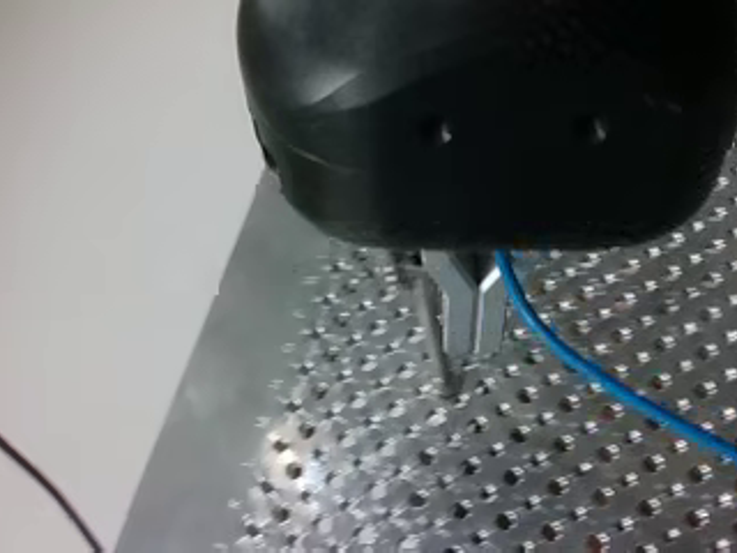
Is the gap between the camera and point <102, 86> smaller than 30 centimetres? Nope
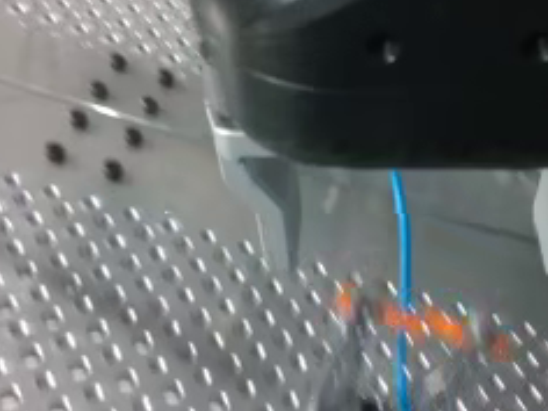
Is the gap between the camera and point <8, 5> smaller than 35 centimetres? Nope
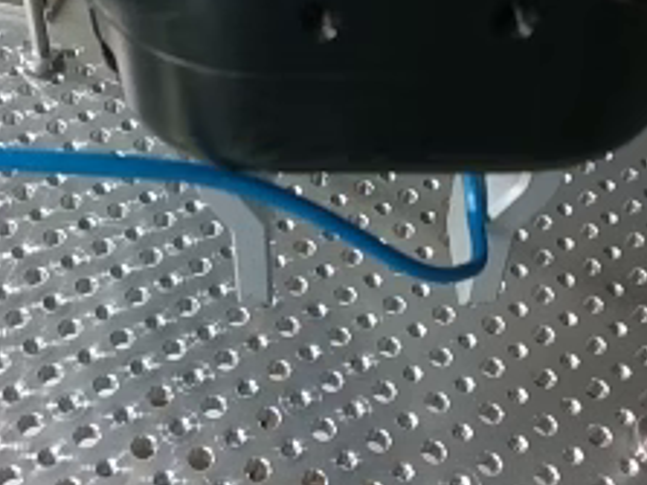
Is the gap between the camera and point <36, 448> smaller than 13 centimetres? Nope
